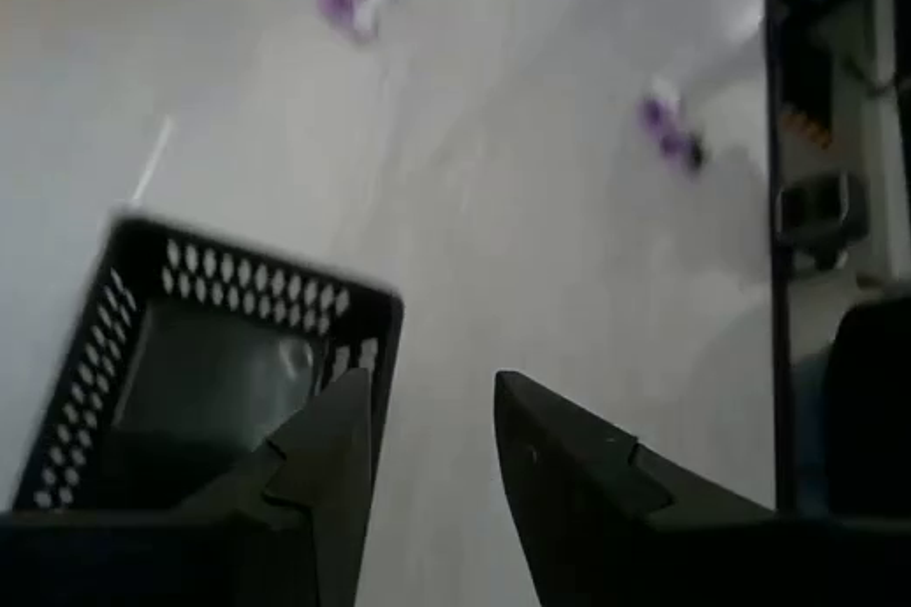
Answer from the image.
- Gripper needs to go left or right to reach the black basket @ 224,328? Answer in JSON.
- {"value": "left"}
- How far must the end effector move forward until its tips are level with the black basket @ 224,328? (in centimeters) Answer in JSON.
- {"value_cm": 13.5}
